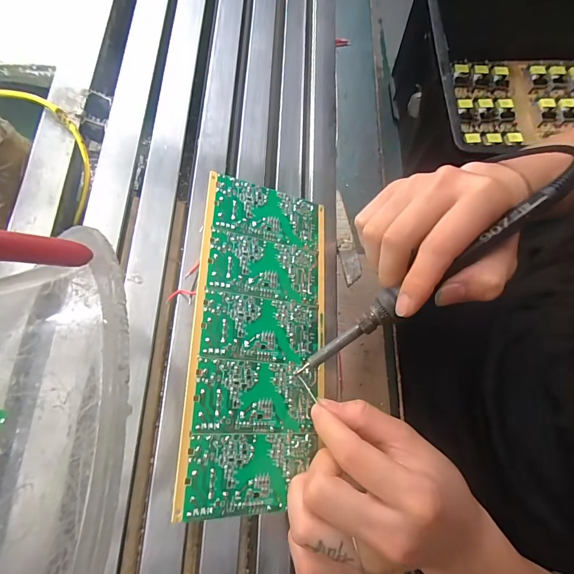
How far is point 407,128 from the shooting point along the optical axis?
2.504 ft

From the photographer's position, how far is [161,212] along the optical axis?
26.4 centimetres

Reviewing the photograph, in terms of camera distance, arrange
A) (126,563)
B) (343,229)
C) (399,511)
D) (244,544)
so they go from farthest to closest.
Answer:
(343,229), (244,544), (126,563), (399,511)

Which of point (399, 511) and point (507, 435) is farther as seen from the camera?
point (507, 435)

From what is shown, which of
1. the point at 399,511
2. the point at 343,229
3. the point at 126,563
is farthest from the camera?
the point at 343,229

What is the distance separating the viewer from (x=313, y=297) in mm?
270

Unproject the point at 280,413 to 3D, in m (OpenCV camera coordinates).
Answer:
(-0.004, 0.082, 0.235)

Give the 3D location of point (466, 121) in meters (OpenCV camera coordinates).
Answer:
(0.374, -0.345, 0.753)

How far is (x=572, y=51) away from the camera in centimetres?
95.1

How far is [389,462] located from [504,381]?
0.266 m

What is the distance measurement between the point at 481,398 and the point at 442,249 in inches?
10.83

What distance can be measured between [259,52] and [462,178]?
238 millimetres

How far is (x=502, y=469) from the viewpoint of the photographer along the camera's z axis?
1.209 ft

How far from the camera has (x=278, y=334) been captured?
9.81 inches

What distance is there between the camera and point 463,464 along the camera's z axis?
0.381 meters

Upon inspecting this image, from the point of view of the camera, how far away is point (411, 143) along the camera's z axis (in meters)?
0.761

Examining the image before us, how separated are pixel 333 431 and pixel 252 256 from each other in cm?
12.6

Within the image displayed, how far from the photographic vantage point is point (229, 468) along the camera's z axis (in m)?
0.211

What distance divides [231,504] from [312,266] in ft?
0.542

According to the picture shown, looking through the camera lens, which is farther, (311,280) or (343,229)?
(343,229)

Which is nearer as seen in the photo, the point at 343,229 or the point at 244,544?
the point at 244,544

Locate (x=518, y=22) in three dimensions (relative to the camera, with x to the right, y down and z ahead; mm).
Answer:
(535, -611, 835)

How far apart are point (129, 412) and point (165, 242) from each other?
0.116 m
